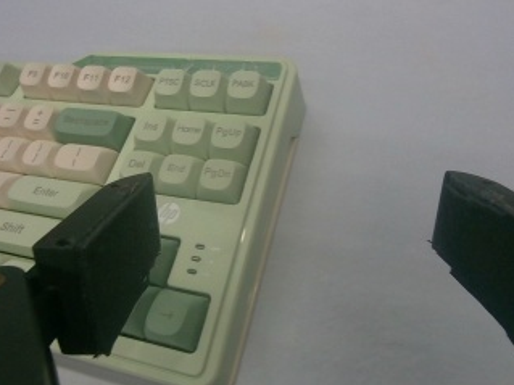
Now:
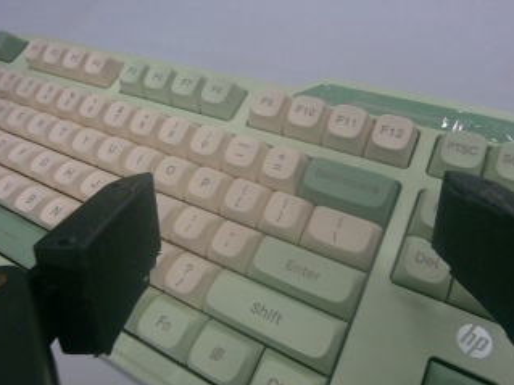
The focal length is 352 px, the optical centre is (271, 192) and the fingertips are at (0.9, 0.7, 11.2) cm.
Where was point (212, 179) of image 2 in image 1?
out of view
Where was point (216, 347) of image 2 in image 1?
out of view
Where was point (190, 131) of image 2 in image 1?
out of view
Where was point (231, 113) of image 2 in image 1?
[10, 90]
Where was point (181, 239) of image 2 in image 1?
out of view
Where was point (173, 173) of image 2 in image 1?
out of view
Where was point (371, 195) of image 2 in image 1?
[102, 127]
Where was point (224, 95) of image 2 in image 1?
out of view
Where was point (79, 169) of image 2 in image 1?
out of view
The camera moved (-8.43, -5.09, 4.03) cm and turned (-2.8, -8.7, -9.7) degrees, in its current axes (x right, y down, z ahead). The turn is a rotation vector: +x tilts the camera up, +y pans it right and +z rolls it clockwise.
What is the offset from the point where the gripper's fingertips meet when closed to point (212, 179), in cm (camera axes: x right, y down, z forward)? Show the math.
In image 1: out of view, so can't triangulate
Estimated depth ≈ 15.2 cm
Right of the camera = (x - centre x) · depth / focal length = (212 - 271) · 15.2 / 352 = -2.5 cm
Down from the camera = (y - centre y) · depth / focal length = (179 - 192) · 15.2 / 352 = -0.6 cm
From the fingertips = (right, down, depth) - fingertips = (-2.5, -0.6, 15.2) - (0.9, 0.7, 11.2) = (-3.4, -1.3, 4.0) cm
Would closing now pinch that exact spot? no
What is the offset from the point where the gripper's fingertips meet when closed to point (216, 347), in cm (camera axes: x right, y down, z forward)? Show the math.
In image 1: out of view, so can't triangulate
Estimated depth ≈ 11.8 cm
Right of the camera = (x - centre x) · depth / focal length = (216 - 271) · 11.8 / 352 = -1.8 cm
Down from the camera = (y - centre y) · depth / focal length = (347 - 192) · 11.8 / 352 = 5.2 cm
From the fingertips = (right, down, depth) - fingertips = (-1.8, 5.2, 11.8) - (0.9, 0.7, 11.2) = (-2.7, 4.5, 0.6) cm
Would closing now pinch that exact spot? no
